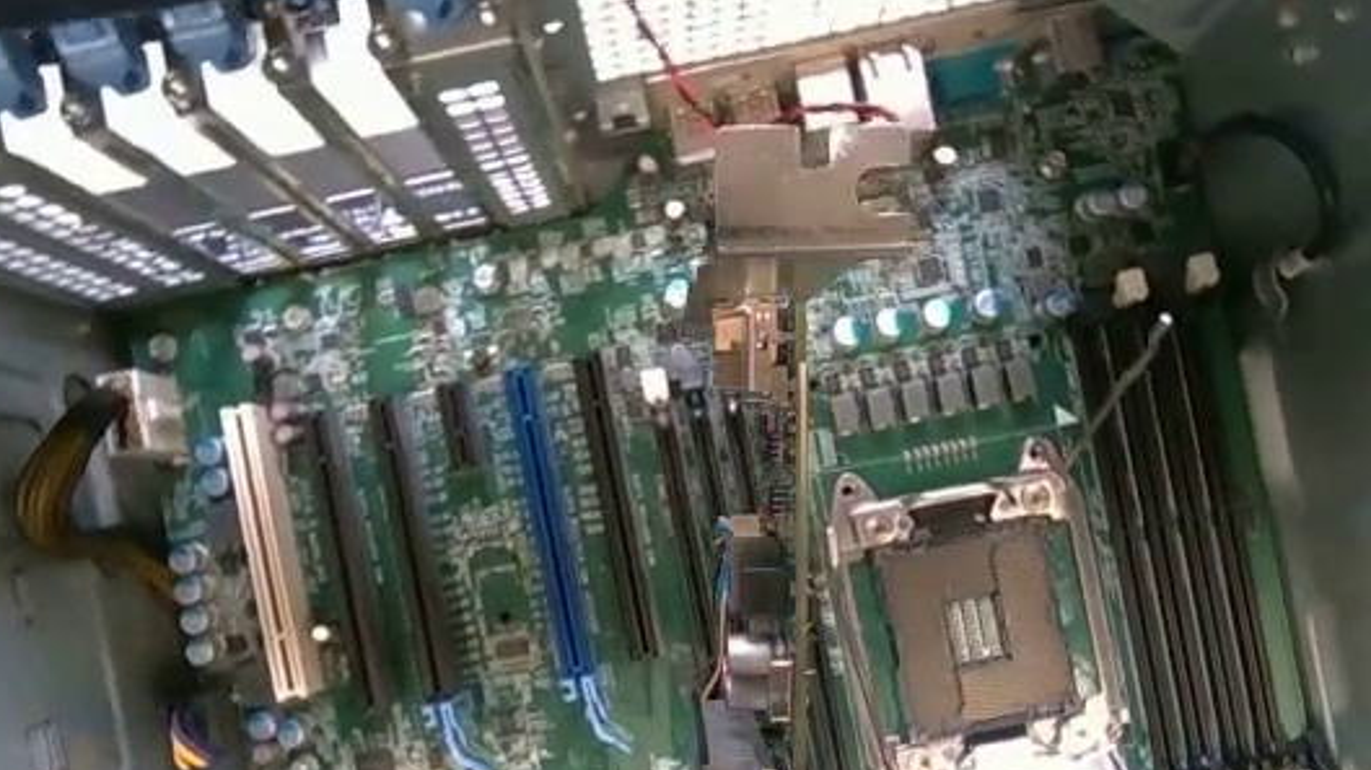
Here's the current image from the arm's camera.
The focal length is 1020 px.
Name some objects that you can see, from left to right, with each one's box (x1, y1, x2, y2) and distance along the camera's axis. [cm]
multicolored cable bundle: [13, 386, 174, 596]; 23.9 cm
black cable: [1197, 111, 1345, 262]; 24.5 cm

